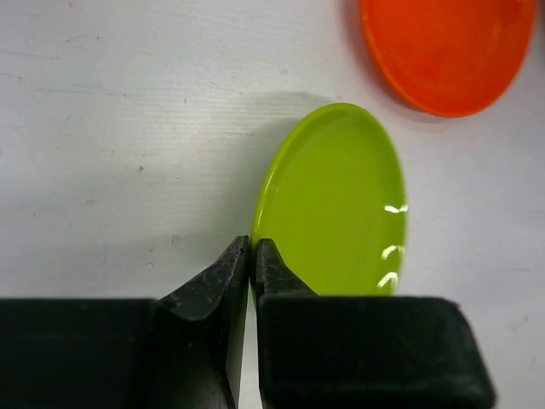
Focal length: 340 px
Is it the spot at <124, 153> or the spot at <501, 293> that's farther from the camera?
the spot at <501, 293>
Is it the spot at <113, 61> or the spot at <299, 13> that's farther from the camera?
the spot at <299, 13>
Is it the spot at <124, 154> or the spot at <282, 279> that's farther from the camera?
the spot at <124, 154>
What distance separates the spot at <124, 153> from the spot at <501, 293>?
32.6 centimeters
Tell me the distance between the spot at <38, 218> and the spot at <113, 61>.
9.0 centimeters
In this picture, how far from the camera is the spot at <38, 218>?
17.1 centimeters
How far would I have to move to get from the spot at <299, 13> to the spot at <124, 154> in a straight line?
13.5 centimeters
